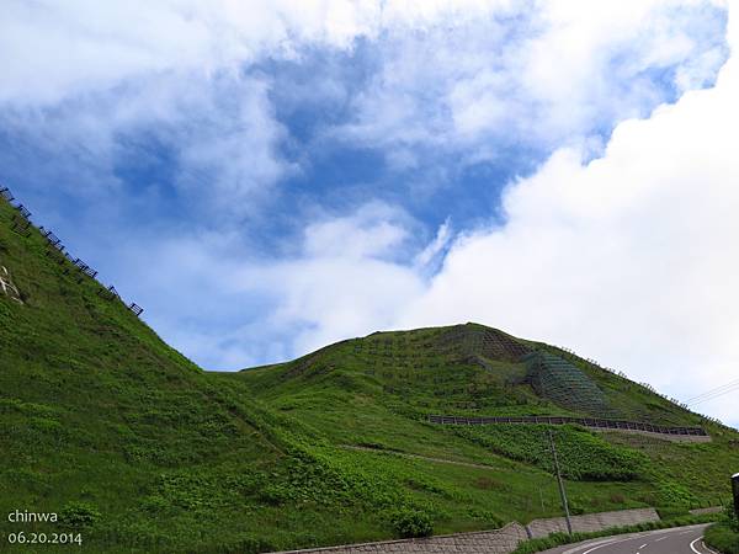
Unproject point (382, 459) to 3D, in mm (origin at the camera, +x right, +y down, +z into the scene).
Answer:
(1124, 15901, 51688)

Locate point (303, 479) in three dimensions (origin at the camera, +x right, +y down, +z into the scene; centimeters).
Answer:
(-398, 1225, 3594)

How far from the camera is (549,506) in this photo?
51.5 meters

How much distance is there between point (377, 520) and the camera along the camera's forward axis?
32.8m

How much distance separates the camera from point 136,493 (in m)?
28.8

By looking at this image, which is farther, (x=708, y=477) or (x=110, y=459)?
(x=708, y=477)

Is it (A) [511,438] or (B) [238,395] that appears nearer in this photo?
(B) [238,395]

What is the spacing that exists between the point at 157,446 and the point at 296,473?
27.5 ft

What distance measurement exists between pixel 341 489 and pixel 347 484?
35.9 inches

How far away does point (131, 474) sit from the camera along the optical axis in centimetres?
3033

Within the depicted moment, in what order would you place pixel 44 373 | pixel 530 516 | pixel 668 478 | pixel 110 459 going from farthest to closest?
pixel 668 478 > pixel 530 516 > pixel 44 373 > pixel 110 459

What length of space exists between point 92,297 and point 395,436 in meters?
35.1

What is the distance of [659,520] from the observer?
56938mm

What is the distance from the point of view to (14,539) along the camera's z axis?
71.4ft

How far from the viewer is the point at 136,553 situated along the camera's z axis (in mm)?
23125

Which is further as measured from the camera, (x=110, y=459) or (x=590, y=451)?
(x=590, y=451)

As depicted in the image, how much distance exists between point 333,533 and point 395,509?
685 centimetres

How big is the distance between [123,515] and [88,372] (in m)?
16.2

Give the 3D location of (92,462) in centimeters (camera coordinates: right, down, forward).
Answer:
(-1397, 937, 3005)

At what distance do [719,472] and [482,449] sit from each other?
31552 mm

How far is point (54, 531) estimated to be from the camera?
23.2m

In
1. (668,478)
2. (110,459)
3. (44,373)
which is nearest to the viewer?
(110,459)

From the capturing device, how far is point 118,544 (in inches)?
928
